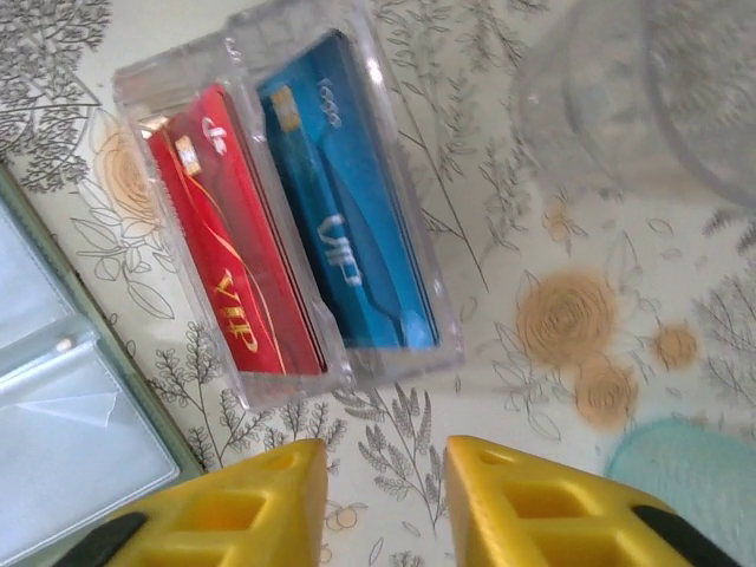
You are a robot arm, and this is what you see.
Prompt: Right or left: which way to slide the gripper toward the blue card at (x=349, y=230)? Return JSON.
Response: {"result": "left"}

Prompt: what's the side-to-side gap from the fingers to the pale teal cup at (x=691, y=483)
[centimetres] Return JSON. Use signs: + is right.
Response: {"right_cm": 11.3}

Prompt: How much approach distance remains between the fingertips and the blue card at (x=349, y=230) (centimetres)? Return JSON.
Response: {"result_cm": 5.7}

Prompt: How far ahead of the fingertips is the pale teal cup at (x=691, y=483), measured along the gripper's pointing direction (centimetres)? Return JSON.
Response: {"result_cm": 5.0}

